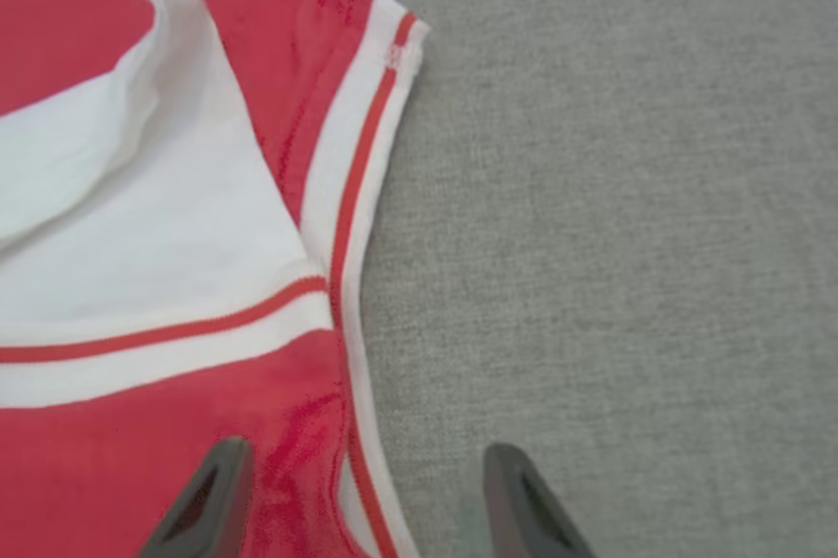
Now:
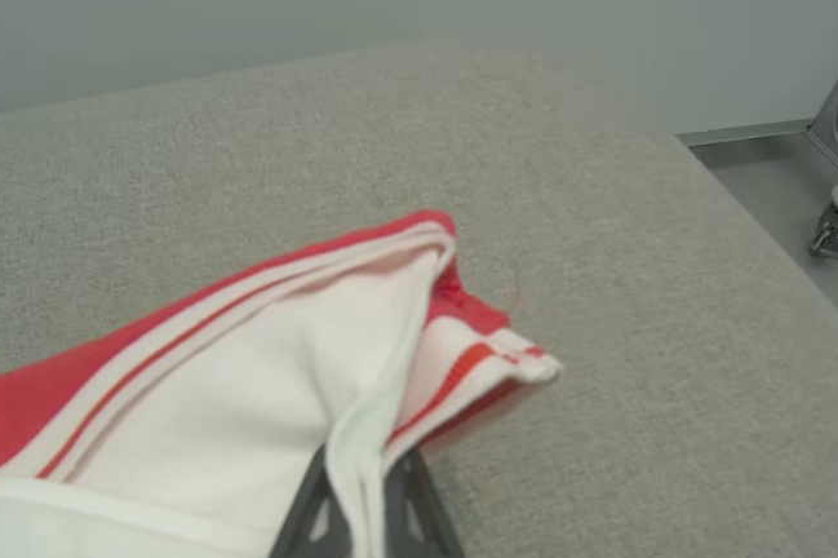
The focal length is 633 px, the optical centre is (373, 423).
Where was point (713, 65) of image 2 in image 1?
out of view
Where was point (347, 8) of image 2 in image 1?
out of view
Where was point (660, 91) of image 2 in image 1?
out of view
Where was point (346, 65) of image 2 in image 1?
out of view
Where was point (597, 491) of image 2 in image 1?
out of view
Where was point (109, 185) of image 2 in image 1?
out of view
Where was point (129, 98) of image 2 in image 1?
out of view
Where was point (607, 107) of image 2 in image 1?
out of view
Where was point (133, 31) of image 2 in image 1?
out of view
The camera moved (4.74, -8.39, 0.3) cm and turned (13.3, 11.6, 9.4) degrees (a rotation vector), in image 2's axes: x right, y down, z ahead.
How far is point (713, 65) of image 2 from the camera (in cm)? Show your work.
In image 1: out of view, so can't triangulate
Estimated depth ≈ 69.1 cm
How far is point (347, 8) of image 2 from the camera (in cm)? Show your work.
In image 1: out of view, so can't triangulate
Estimated depth ≈ 55.2 cm
